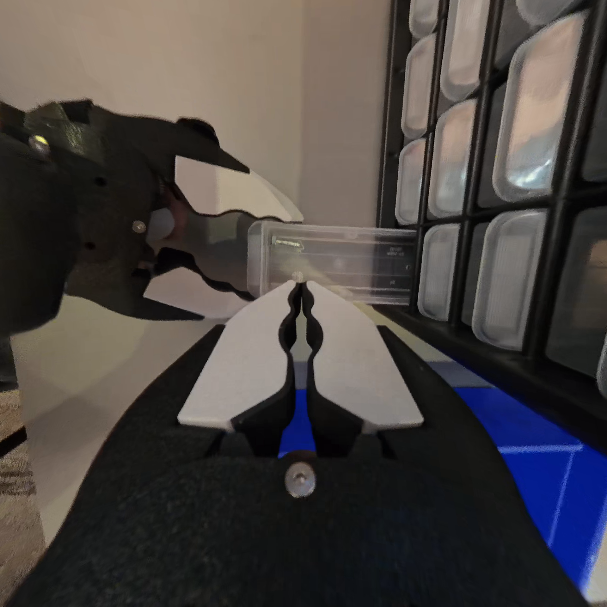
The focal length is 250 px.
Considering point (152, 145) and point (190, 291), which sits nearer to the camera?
point (152, 145)

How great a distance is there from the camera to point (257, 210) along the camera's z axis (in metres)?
0.16

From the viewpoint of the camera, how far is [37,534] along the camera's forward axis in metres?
1.04

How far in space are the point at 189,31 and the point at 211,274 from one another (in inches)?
7.46

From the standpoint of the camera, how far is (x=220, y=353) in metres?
0.08

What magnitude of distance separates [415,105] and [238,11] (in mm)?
160

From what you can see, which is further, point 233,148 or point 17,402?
point 17,402

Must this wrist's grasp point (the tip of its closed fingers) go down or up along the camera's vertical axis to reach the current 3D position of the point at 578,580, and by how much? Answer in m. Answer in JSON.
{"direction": "down", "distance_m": 0.237}

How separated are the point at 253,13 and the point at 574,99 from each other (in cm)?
23.6

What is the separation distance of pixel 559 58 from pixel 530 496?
0.33m

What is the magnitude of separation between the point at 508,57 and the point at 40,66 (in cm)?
31.3

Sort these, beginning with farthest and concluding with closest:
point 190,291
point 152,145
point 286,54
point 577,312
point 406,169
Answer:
1. point 286,54
2. point 406,169
3. point 190,291
4. point 152,145
5. point 577,312

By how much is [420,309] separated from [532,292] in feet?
0.21

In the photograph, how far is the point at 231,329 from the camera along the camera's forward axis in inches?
3.63

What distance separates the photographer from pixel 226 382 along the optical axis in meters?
0.07

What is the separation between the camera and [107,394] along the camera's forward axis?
0.25m

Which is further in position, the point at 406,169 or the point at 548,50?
the point at 406,169

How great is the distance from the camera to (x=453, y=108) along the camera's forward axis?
0.437ft

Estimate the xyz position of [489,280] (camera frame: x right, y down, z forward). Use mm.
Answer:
(79, -10, 107)

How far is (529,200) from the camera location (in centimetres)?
9.9

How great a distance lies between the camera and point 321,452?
0.635 feet

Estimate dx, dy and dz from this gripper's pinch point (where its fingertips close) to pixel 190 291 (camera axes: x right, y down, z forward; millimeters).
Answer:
(-71, 3, 18)

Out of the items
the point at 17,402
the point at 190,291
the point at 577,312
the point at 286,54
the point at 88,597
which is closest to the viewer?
the point at 88,597

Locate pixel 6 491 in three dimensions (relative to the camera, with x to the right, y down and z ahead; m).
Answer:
(-1.157, 0.734, 0.992)

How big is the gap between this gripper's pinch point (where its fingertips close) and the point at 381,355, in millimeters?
71

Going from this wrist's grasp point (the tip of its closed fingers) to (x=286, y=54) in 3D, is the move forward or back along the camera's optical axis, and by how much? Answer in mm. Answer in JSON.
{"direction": "forward", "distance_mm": 64}

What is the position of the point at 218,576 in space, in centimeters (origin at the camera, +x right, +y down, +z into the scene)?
(-1.3, 4.1, 3.8)
